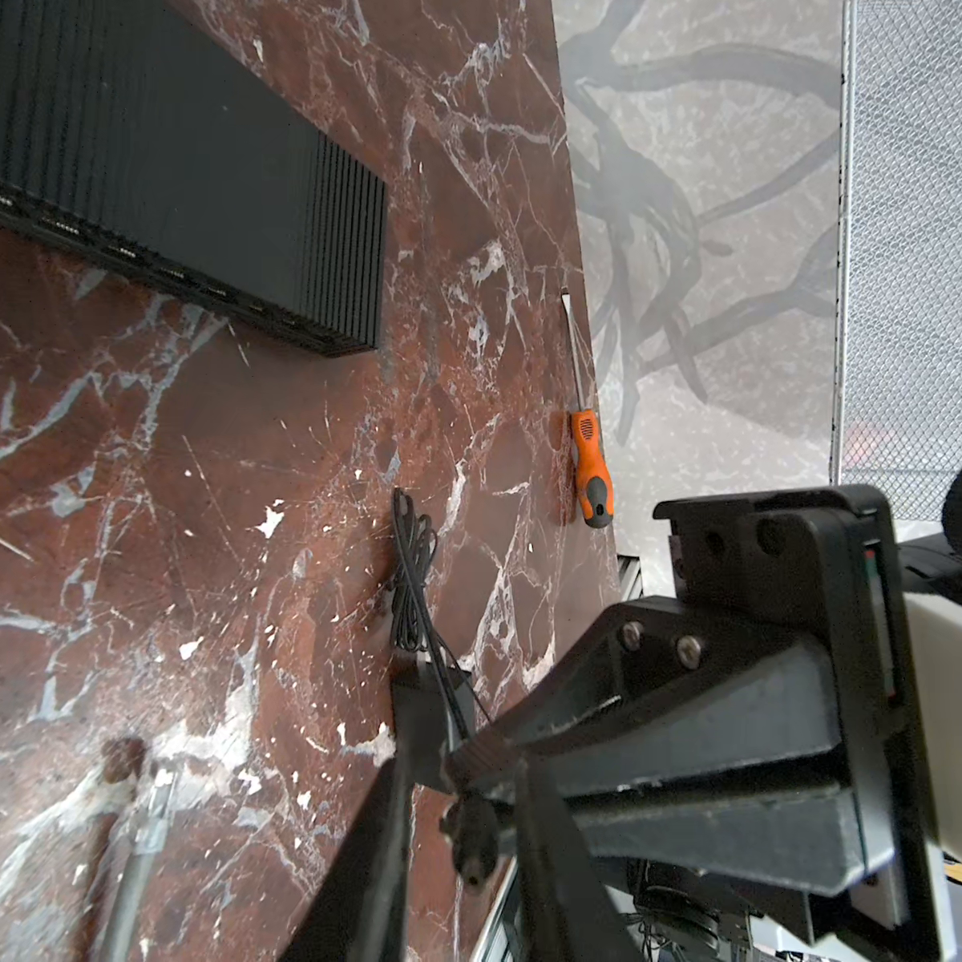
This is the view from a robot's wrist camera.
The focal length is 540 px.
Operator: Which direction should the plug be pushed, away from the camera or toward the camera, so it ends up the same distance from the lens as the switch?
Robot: away from the camera
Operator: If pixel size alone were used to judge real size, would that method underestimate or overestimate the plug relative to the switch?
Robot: overestimate
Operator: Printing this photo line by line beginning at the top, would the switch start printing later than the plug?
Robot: no
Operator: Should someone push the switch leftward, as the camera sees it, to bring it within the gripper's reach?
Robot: no
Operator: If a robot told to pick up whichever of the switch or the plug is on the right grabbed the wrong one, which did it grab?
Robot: the switch
